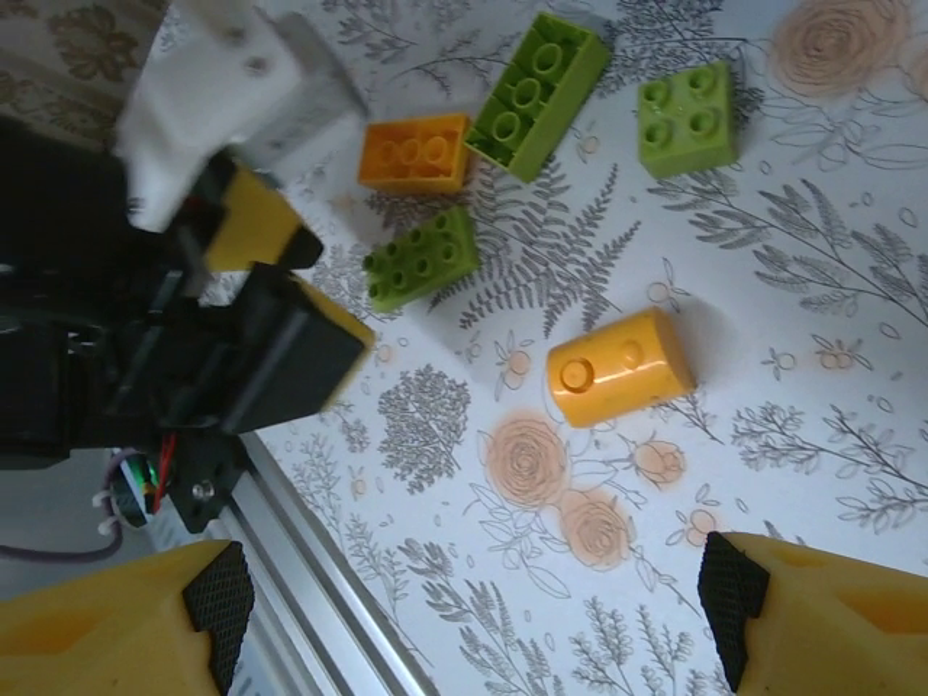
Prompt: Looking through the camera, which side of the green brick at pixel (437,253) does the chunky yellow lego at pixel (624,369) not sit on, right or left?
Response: left

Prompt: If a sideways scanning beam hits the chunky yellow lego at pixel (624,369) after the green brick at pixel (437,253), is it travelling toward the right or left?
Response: right

